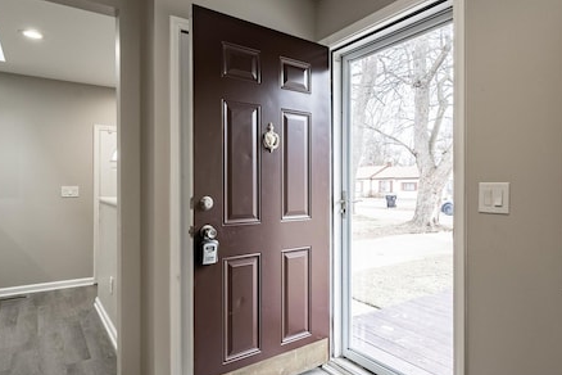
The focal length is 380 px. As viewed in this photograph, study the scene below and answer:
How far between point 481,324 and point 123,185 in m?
1.91

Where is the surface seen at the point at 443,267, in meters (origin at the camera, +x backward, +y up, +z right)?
(-1.99, -0.44, 0.89)

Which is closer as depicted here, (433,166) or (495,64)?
(495,64)

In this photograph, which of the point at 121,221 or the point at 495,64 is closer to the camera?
the point at 495,64

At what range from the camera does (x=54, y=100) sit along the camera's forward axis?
176 inches

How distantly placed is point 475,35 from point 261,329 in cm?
181

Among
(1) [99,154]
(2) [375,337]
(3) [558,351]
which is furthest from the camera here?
(1) [99,154]

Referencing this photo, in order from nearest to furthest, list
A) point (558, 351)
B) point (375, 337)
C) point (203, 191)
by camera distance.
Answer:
point (558, 351)
point (203, 191)
point (375, 337)

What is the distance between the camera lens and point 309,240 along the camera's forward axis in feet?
7.60

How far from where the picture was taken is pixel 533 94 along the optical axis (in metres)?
1.35

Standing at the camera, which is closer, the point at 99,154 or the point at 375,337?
the point at 375,337

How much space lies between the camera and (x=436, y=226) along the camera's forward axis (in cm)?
200

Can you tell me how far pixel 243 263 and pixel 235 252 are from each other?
3.3 inches

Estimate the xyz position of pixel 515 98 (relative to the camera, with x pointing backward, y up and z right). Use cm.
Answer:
(-140, 35, 92)

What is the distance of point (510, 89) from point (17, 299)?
15.8 feet

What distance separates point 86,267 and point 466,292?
4378mm

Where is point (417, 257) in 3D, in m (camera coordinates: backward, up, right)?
(-2.17, -0.42, 0.82)

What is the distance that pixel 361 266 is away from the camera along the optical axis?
2535mm

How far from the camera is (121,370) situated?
84.3 inches

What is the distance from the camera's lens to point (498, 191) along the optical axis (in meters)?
1.46

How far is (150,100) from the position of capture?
2042mm

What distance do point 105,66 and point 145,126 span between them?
2.24 metres

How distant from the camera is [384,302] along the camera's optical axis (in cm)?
244
